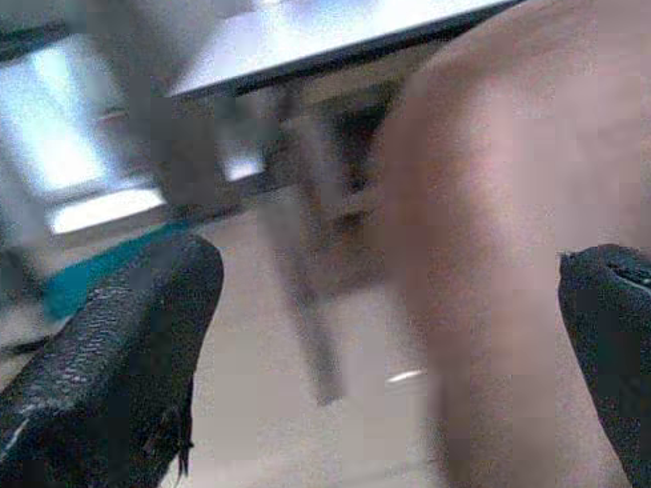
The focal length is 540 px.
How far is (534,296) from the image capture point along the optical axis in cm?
40.9

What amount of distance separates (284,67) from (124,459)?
0.742m

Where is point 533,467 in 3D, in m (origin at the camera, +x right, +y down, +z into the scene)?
(0.152, 0.163, 0.398)

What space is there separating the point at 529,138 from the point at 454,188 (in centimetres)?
12.7

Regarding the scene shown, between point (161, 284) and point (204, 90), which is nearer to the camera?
point (161, 284)

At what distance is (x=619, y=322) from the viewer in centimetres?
8.0

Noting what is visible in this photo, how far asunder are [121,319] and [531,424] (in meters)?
0.386

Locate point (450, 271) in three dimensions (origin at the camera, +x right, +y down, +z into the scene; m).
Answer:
(0.100, 0.022, 0.433)

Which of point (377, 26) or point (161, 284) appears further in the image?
point (377, 26)

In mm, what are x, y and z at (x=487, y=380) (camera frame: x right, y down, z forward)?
(120, 101, 401)

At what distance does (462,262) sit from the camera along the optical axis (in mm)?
433

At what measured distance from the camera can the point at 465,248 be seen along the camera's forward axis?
0.438 meters

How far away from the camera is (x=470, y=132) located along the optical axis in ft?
1.706

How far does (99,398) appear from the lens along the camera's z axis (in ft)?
0.206

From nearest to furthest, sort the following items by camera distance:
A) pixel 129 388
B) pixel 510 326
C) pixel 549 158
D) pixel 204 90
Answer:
pixel 129 388, pixel 510 326, pixel 549 158, pixel 204 90

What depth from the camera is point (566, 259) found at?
0.326 feet

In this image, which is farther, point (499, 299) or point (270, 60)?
point (270, 60)

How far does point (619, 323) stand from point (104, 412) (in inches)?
2.80

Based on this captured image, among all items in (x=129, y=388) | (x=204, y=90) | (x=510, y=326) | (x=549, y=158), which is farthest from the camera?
(x=204, y=90)

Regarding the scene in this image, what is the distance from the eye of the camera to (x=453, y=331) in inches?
16.40

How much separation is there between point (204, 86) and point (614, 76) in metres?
0.521

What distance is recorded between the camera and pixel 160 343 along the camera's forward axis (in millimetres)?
75
